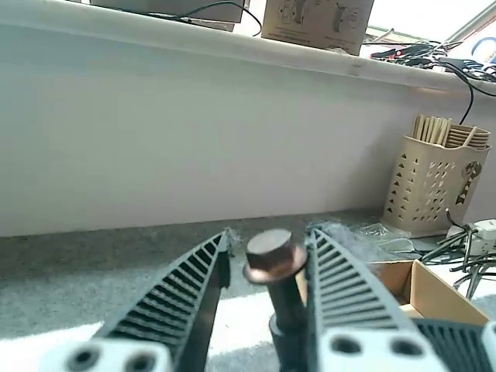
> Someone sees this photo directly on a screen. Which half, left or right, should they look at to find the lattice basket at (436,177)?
right
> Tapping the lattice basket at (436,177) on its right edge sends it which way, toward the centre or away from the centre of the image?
toward the centre
